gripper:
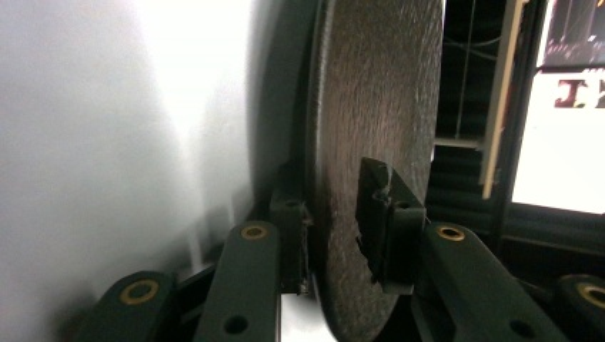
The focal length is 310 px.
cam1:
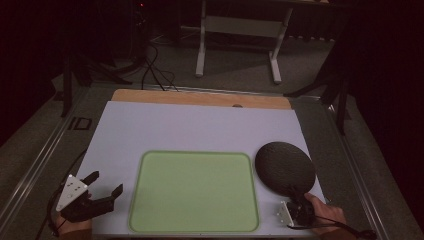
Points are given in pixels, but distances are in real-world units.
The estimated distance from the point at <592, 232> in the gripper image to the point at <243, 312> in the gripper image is 224 cm.
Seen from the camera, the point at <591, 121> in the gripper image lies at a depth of 145 cm.
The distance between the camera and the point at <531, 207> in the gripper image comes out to 169 cm.
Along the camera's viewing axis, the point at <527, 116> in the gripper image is 151 cm out.
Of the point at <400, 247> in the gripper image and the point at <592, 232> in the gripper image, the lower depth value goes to the point at <400, 247> in the gripper image.
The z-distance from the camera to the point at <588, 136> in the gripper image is 147 cm.
